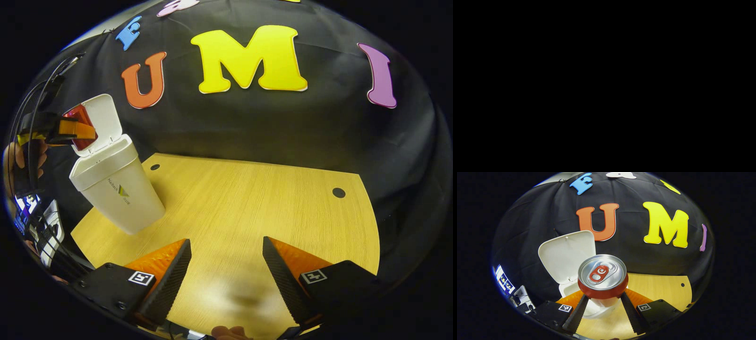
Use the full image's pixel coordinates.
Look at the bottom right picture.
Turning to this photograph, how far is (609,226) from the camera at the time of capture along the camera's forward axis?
41.2 cm

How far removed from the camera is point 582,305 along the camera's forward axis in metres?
0.084

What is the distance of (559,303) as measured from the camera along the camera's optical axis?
0.072 m

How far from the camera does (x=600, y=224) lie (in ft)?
1.386

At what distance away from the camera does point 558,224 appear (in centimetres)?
49.3

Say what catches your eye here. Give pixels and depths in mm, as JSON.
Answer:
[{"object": "red pop can", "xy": [602, 276], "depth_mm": 87}, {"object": "white garbage bin", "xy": [569, 290], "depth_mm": 230}]

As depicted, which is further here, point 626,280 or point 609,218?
point 609,218

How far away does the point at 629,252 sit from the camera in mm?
457

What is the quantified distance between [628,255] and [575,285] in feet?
1.209

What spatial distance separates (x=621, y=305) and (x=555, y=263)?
438mm

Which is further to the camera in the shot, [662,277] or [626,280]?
[662,277]

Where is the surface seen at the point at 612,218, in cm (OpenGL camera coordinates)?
(4.0, 26.6, -38.4)

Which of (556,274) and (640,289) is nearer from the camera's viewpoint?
(556,274)

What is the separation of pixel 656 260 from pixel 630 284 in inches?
10.73

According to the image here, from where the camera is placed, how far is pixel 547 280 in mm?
564

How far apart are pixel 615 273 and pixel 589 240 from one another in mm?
187

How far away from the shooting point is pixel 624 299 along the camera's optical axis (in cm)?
10.1

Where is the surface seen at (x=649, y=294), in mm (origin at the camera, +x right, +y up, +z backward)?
(300, -288, -387)
